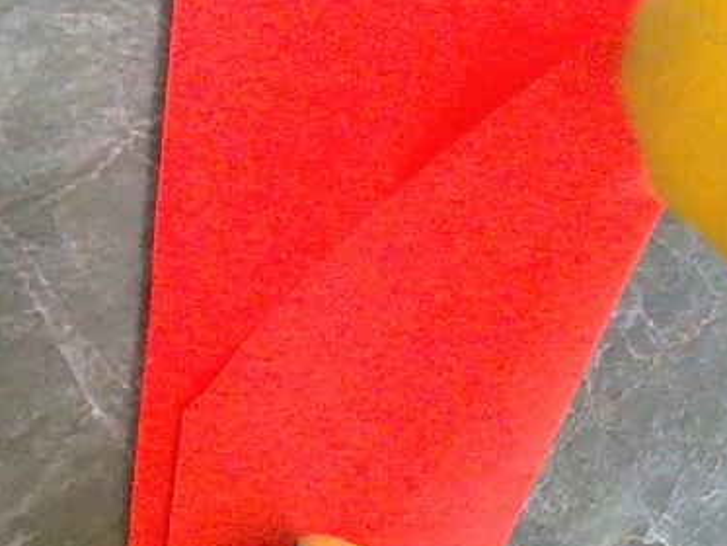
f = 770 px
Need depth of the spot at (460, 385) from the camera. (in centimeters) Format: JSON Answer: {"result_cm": 10.2}
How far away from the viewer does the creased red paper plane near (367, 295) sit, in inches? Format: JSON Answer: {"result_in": 3.7}
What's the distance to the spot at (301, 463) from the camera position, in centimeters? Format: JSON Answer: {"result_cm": 9.2}
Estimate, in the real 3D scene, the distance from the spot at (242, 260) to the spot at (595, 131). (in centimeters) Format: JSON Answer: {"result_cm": 5.3}
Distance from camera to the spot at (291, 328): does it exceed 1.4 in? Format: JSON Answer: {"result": true}
